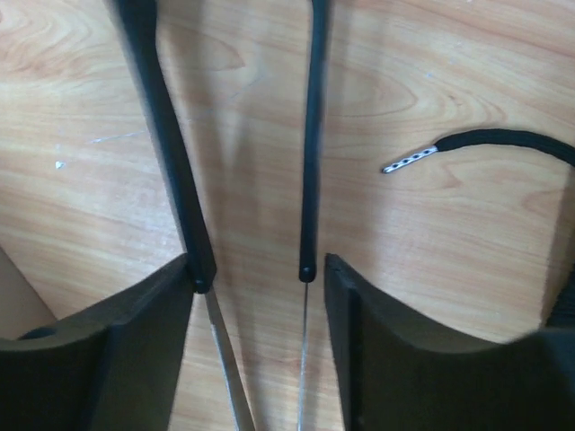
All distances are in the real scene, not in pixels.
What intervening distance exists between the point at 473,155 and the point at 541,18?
49 millimetres

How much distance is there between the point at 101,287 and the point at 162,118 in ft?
0.249

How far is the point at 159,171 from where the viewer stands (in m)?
0.145

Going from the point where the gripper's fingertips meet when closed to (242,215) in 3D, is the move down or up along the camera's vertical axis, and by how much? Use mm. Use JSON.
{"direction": "up", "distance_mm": 19}

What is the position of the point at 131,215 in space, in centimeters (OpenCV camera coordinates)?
(-6.1, 0.0, 15.0)

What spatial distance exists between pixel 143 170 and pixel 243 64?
0.179 ft

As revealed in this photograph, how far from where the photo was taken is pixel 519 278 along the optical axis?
0.499 feet

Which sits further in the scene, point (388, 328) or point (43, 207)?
point (43, 207)

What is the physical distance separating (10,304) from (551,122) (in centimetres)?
21.1

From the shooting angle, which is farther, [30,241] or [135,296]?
[30,241]

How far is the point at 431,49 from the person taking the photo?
133 millimetres

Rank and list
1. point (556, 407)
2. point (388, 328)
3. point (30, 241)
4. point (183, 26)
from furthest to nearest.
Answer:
point (30, 241) → point (183, 26) → point (388, 328) → point (556, 407)

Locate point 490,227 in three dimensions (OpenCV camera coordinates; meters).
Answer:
(0.076, 0.005, 0.148)

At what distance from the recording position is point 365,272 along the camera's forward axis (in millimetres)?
153

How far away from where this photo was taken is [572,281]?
13.9 cm

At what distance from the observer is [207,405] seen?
6.69 inches

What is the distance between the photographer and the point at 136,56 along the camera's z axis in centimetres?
12.9

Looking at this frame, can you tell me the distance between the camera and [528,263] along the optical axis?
15.1cm

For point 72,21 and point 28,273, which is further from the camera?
point 28,273

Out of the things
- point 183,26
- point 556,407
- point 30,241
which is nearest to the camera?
point 556,407

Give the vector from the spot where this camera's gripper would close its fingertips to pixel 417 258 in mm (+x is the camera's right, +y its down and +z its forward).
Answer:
(61, -2, 2)

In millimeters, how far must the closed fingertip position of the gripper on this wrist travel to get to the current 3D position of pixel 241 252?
9

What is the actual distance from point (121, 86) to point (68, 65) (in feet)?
0.068

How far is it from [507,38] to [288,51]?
0.074 meters

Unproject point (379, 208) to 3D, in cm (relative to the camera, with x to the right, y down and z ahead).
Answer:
(3.4, -0.3, 14.7)

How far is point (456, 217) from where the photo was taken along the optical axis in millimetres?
147

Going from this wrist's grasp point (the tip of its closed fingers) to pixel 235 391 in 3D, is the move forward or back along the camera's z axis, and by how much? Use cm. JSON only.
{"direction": "forward", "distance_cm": 1.8}
